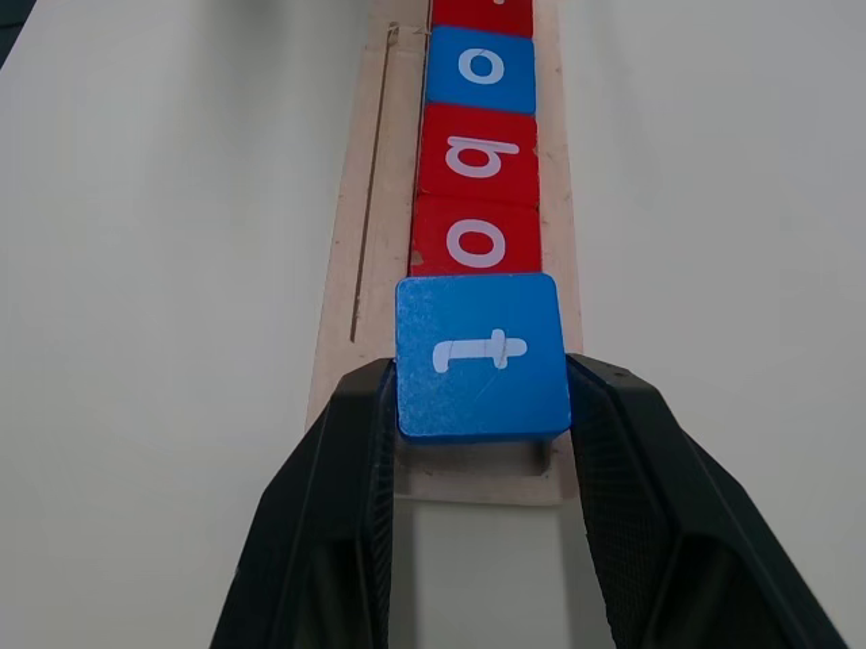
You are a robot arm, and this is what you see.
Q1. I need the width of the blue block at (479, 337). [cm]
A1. 3.0 cm

